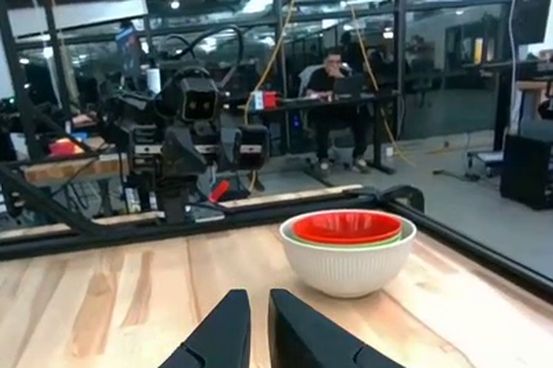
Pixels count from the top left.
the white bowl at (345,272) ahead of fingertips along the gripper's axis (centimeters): 32.3
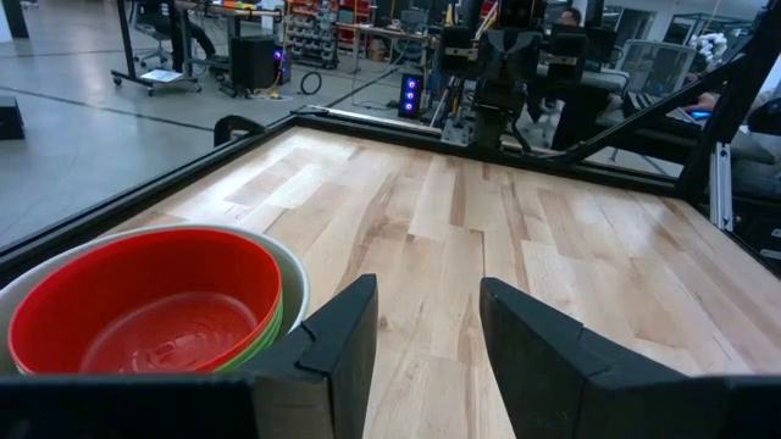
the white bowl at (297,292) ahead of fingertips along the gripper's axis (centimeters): 10.5
